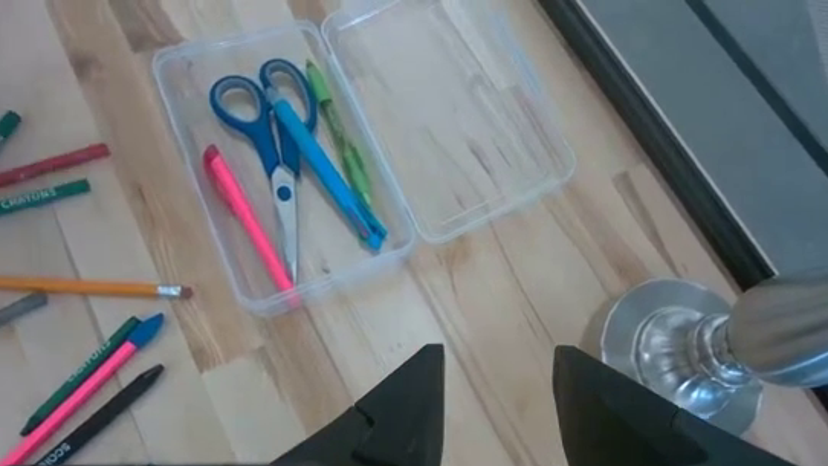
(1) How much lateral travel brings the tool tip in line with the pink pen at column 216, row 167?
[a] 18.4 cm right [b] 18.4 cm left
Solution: b
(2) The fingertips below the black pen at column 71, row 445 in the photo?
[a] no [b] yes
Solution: a
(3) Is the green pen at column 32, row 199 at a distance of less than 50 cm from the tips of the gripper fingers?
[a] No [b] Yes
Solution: b
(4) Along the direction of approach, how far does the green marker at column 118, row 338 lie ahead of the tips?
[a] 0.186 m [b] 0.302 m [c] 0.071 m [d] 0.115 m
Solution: a
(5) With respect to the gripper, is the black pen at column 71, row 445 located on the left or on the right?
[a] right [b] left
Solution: b
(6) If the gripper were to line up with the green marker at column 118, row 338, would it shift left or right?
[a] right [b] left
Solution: b
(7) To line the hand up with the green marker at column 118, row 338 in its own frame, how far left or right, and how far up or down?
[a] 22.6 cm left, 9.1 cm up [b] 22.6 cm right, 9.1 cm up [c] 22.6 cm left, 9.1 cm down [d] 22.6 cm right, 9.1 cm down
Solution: c
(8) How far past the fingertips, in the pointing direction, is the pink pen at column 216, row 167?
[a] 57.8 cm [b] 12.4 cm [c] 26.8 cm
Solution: c
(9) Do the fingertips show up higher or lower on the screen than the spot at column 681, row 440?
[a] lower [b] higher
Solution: b
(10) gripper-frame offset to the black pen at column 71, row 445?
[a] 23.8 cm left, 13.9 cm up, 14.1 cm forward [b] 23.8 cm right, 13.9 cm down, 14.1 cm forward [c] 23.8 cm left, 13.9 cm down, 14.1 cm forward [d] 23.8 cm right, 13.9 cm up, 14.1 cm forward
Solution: c
